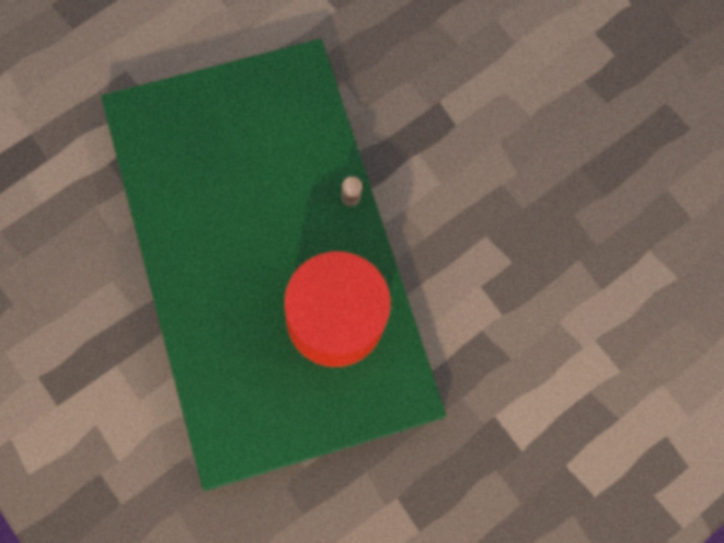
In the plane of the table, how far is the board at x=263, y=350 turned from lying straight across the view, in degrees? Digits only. 73
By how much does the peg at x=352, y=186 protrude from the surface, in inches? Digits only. 0.6
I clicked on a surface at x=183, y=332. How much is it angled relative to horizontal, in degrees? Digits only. 0
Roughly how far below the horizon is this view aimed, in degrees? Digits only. 75
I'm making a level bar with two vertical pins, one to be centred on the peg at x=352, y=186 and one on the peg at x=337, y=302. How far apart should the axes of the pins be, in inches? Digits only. 2.2
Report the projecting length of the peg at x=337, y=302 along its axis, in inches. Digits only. 1.2
